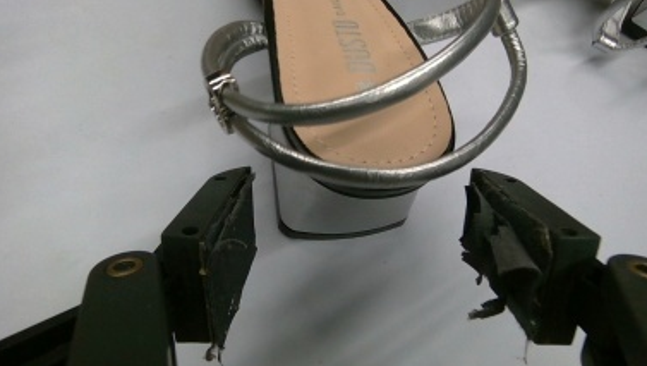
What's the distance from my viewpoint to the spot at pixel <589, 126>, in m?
roughly 0.187 metres
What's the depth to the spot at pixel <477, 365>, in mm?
roughly 126 millimetres
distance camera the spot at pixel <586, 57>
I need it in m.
roughly 0.214 metres
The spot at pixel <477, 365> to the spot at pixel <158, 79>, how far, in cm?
roughly 17.2 centimetres
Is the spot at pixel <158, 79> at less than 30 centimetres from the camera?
yes
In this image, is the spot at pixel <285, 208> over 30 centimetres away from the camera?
no
